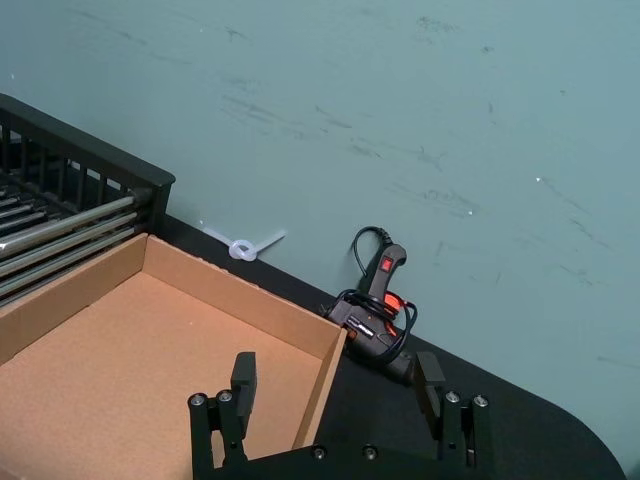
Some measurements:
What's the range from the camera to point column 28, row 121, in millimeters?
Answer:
Approx. 353 millimeters
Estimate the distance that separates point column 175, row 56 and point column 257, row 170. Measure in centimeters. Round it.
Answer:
Approx. 14 centimeters
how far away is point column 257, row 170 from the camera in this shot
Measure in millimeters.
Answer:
Approx. 415 millimeters
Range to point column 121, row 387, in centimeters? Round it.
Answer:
Approx. 26 centimeters
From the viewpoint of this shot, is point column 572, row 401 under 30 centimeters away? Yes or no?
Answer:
No
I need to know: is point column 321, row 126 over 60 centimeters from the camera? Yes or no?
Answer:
No
